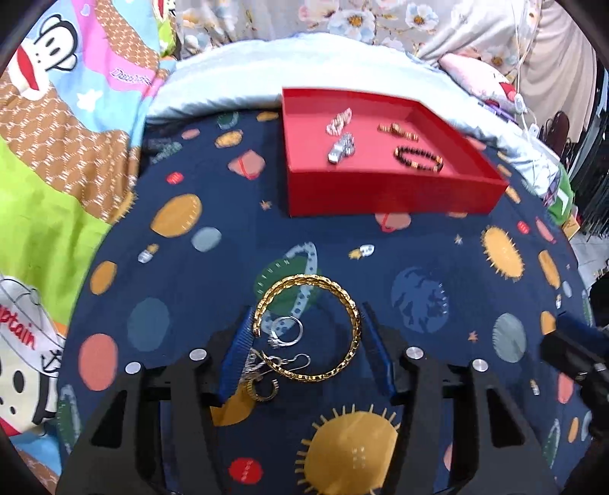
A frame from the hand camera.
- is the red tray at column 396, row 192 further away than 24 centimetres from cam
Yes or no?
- No
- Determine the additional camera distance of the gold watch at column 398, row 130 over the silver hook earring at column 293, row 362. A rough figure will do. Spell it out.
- Seventeen centimetres
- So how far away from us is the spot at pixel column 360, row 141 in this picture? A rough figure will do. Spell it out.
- Twenty-nine centimetres
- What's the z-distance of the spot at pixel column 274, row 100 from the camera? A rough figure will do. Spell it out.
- Thirty-two centimetres
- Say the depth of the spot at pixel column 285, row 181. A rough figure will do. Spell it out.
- Twenty-three centimetres
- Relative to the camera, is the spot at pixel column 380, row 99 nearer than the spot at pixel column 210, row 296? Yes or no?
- No
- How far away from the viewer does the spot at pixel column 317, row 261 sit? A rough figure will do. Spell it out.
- Seventeen centimetres
